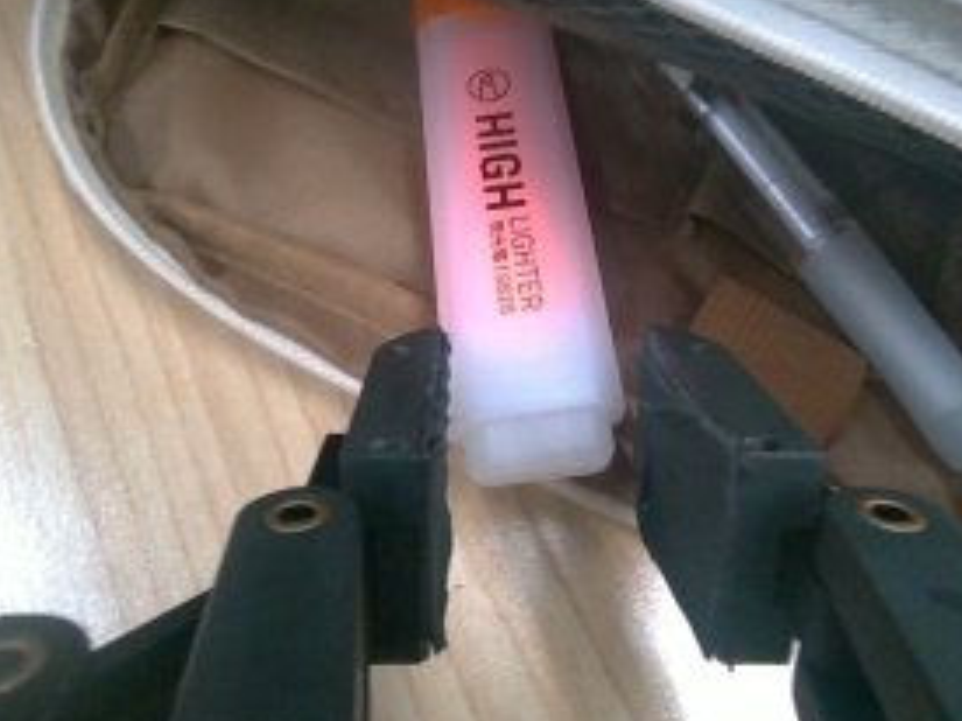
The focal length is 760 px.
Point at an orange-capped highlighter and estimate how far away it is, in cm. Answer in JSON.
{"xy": [522, 316], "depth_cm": 9.3}
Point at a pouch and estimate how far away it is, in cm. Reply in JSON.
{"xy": [225, 57], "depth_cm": 14.2}
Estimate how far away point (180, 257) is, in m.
0.124
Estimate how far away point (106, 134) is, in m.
0.136
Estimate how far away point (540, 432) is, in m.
0.089
